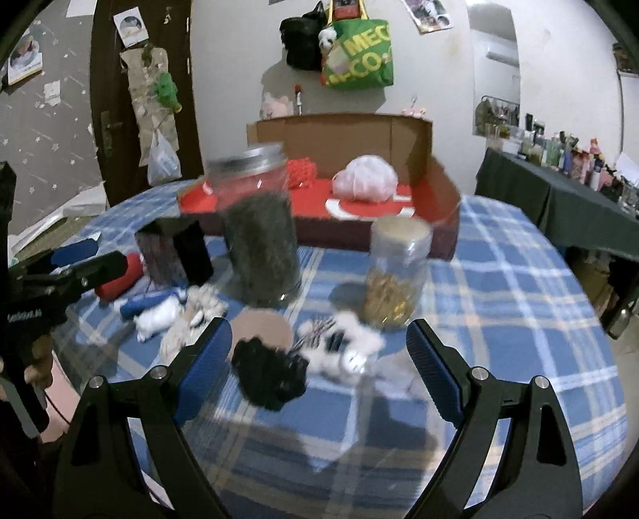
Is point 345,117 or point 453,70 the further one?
point 453,70

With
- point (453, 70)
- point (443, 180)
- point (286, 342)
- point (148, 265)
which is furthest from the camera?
point (453, 70)

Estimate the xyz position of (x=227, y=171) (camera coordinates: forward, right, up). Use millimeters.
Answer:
(138, -55, 51)

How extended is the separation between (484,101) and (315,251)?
1.331m

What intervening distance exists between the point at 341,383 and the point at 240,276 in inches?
4.34

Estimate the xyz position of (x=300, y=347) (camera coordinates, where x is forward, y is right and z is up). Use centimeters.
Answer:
(15.8, -1.1, -6.3)

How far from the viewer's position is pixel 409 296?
160 millimetres

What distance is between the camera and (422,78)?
93.7 cm

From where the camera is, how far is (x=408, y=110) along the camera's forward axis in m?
1.050

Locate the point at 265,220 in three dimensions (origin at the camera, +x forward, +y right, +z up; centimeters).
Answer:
(16.4, -3.5, 2.3)

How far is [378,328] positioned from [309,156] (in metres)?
0.401

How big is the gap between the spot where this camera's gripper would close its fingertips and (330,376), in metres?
0.045

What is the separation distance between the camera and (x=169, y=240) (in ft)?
0.625

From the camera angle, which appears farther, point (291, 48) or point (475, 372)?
point (291, 48)

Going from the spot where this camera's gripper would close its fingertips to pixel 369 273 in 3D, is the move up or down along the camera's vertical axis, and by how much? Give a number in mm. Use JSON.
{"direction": "up", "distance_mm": 23}

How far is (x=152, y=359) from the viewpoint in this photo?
0.503 ft

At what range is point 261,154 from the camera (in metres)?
0.139

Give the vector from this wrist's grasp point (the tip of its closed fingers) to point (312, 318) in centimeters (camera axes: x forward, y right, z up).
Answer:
(6.3, -0.5, -1.4)

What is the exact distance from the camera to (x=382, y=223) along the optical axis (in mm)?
156

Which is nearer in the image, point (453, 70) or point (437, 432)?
point (437, 432)

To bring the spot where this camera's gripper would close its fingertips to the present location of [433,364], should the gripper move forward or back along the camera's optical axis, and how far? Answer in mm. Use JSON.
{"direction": "back", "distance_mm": 51}

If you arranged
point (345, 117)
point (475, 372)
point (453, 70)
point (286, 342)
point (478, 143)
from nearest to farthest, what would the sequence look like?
point (475, 372), point (286, 342), point (345, 117), point (453, 70), point (478, 143)

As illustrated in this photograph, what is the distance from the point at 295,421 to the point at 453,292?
171mm

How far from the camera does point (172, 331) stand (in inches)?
5.87

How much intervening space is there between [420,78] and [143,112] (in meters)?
1.496

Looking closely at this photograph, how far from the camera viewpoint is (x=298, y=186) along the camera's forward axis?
446 millimetres

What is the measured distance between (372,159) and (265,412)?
1.180ft
